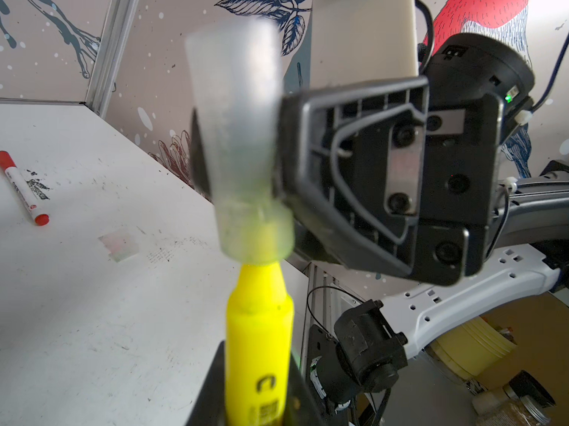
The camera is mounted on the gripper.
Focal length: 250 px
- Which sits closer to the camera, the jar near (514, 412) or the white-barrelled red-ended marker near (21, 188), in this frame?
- The white-barrelled red-ended marker
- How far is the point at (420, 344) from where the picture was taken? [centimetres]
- 33.8 centimetres
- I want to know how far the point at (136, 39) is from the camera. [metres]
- 0.584 metres
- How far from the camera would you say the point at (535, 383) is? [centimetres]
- 61.8 centimetres
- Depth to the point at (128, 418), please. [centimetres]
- 23.7 centimetres
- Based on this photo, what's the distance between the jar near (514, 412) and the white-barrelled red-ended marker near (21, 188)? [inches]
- 36.7 inches
